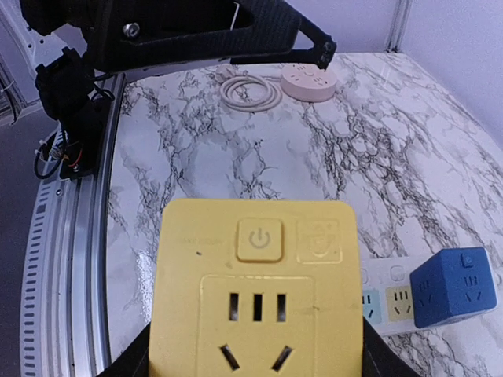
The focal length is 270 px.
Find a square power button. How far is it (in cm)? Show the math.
Location: (259, 235)
Opposite edges: (238, 240), (281, 240)
Size in pixels = 281 − 238 = 43 px
Real size ≈ 1.2 cm
Depth = focal length × real size ÷ size in pixels = 270 × 1.2 ÷ 43 = 7.5 cm
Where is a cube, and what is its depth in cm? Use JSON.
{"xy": [453, 284], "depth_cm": 16.5}
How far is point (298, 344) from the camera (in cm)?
6.1
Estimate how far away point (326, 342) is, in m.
0.061
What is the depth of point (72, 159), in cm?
36.3
